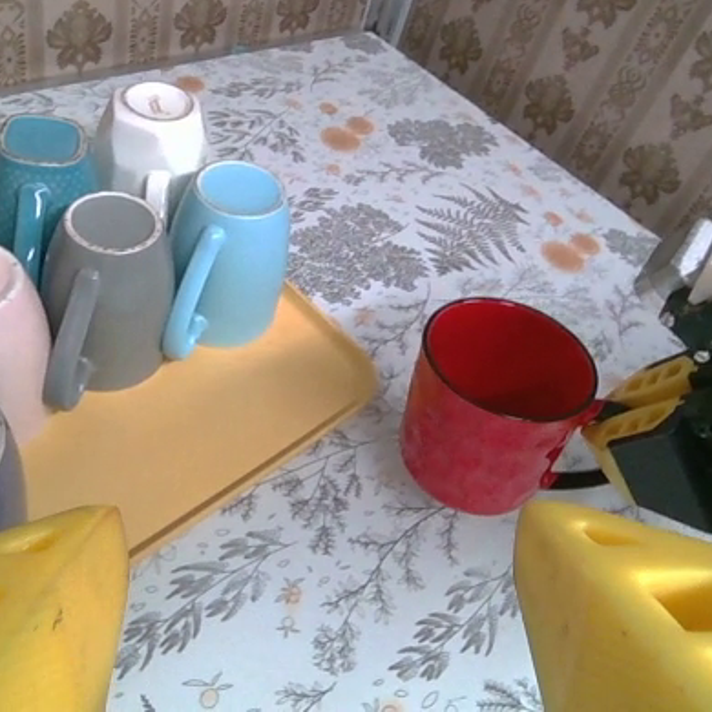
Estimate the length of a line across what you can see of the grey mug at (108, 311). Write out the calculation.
Actual size ≈ 11.7 cm
Edge pixels: (106, 192), (110, 389)
Apparent size = √((110 − 106)² + (389 − 192)²) = 197 px
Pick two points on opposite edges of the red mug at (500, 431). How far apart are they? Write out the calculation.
Actual size ≈ 11.5 cm
Edge pixels: (491, 298), (506, 511)
Apparent size = √((506 − 491)² + (511 − 298)²) = 214 px
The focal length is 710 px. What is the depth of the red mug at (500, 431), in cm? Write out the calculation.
Distance = focal length × actual size ÷ apparent size = 710 × 11.5 ÷ 214 = 38.2 cm
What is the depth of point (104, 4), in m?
0.681
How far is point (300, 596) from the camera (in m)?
0.372
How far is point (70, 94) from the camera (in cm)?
65.1
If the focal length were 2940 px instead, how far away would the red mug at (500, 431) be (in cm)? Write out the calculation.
Distance = focal length × actual size ÷ apparent size = 2940 × 11.5 ÷ 214 = 158.0 cm
